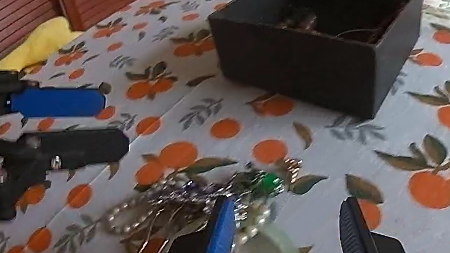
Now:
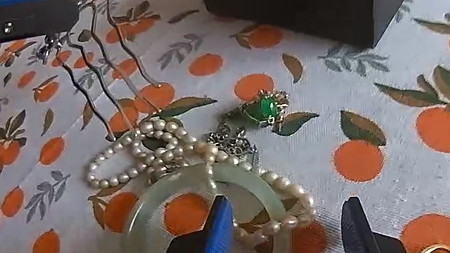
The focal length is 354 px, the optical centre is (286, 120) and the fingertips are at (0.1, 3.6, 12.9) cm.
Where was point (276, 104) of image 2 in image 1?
[290, 168]
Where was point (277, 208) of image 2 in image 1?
out of view
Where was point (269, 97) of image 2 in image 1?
[283, 161]
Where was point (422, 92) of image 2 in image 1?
[414, 158]
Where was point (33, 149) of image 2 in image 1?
[59, 193]
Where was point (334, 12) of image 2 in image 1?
[340, 89]
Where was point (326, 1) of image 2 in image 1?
[333, 80]
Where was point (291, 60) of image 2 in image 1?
[301, 128]
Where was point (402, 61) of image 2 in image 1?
[396, 130]
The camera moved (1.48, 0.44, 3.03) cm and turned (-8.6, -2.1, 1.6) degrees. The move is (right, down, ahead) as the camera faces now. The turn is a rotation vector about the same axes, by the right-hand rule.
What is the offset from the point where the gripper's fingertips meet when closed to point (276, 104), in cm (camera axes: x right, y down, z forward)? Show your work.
Match in image 1: (290, 168)
Lens distortion: small
With the camera's turn undone = (290, 168) rotated by (8.6, 2.1, -1.6) degrees = (304, 114)
Parallax in x = 304 - 276 = 28 px
Pixels from centre = 304 - 286 = 18 px
Depth = (focal length · move right - pixels from centre · move ahead) / parallax = (354 · 1.48 - 18 · 3.03) / 28 = (523.92 - 54.54) / 28 = 469.38 / 28 = 16.8 cm
Right of the camera = (x - centre x) · depth / focal length = (276 - 286) · 16.8 / 354 = -0.5 cm
Down from the camera = (y - centre y) · depth / focal length = (104 - 120) · 16.8 / 354 = -0.8 cm
From the fingertips = (right, down, depth) - fingertips = (-0.5, -0.8, 16.8) - (0.1, 3.6, 12.9) = (-0.6, -4.4, 3.9) cm
Would the fingertips close on that exact spot? no
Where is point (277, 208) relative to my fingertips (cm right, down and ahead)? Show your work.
Match in image 1: out of view, so can't triangulate
Depth by eye ≈ 13.7 cm
Right of the camera = (x - centre x) · depth / focal length = (277 - 286) · 13.7 / 354 = -0.3 cm
Down from the camera = (y - centre y) · depth / focal length = (208 - 120) · 13.7 / 354 = 3.4 cm
From the fingertips = (right, down, depth) - fingertips = (-0.3, 3.4, 13.7) - (0.1, 3.6, 12.9) = (-0.4, -0.2, 0.8) cm
Would the fingertips close on that exact spot? maybe
